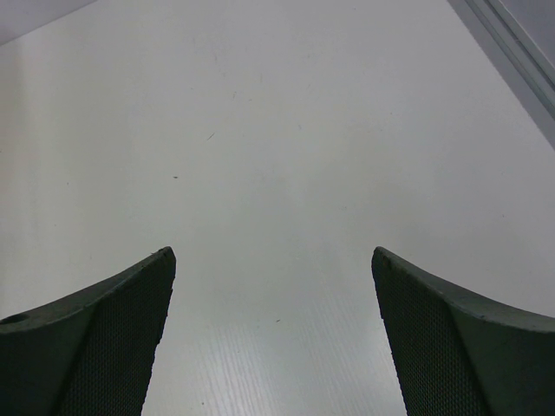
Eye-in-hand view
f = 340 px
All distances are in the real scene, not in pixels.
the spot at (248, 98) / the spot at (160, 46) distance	169 millimeters.
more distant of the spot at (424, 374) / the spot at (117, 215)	The spot at (117, 215).
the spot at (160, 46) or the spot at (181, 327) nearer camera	The spot at (181, 327).
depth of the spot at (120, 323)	98 millimeters.
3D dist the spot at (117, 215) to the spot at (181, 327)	160 millimeters.
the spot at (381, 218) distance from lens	349 millimeters.
